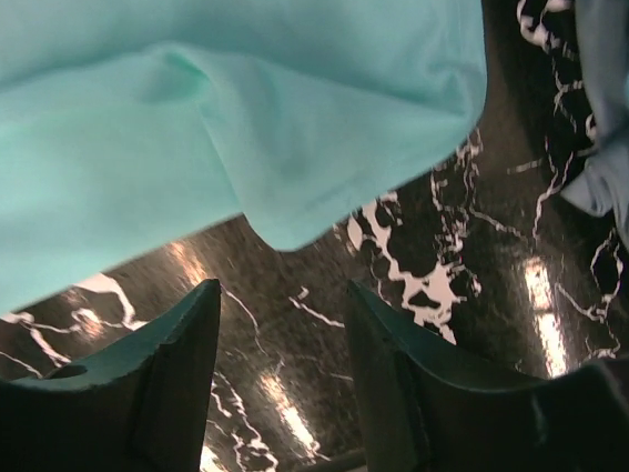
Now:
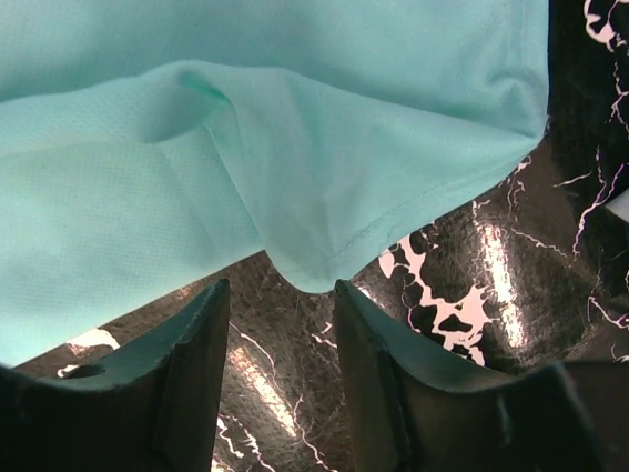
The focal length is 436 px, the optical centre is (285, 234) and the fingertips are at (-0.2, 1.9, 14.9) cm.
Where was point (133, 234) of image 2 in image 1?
[137, 192]
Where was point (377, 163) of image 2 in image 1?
[336, 138]
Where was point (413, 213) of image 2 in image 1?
[369, 183]
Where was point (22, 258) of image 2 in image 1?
[51, 207]
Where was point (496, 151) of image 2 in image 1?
[433, 128]
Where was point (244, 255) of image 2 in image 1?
[227, 217]
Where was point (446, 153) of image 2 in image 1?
[395, 130]
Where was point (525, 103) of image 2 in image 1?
[461, 89]
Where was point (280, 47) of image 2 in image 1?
[255, 35]
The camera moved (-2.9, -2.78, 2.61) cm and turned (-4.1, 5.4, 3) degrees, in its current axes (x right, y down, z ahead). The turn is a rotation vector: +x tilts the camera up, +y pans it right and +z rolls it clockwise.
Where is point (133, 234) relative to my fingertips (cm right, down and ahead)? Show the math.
In image 1: (137, 192)
Lens distortion: small
With the camera's turn undone = (137, 192) rotated by (4.1, -5.4, -3) degrees = (85, 167)
Parallax in y = 167 - 234 = -67 px
Pixels from centre = 167 - 234 = -67 px
Depth = (focal length * move down - pixels from centre * move ahead) / parallax = (436 * (-2.78) - (-67) * 2.61) / (-67) = (-1212.08 - (-174.87)) / (-67) = -1037.21 / (-67) = 15.5 cm
Right of the camera = (x - centre x) * depth / focal length = (133 - 285) * 15.5 / 436 = -5.4 cm
Down from the camera = (y - centre y) * depth / focal length = (234 - 234) * 15.5 / 436 = 0.0 cm
Offset = (right, down, depth) - fingertips = (-5.4, 0.0, 15.5) - (-0.2, 1.9, 14.9) = (-5.2, -1.9, 0.6) cm
Is that point where the fingertips would close? no
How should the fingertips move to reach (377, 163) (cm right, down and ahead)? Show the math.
In image 1: (336, 138)
Lens distortion: small
With the camera's turn undone = (336, 138) rotated by (4.1, -5.4, -3) degrees = (289, 104)
Parallax in x = 289 - 377 = -88 px
Pixels from centre = 289 - 285 = 4 px
Depth = (focal length * move right - pixels from centre * move ahead) / parallax = (436 * (-2.9) - 4 * 2.61) / (-88) = (-1264.4 - 10.44) / (-88) = -1274.84 / (-88) = 14.5 cm
Right of the camera = (x - centre x) * depth / focal length = (377 - 285) * 14.5 / 436 = 3.1 cm
Down from the camera = (y - centre y) * depth / focal length = (163 - 234) * 14.5 / 436 = -2.4 cm
Offset = (right, down, depth) - fingertips = (3.1, -2.4, 14.5) - (-0.2, 1.9, 14.9) = (3.3, -4.3, -0.4) cm
Is that point where the fingertips would close? no
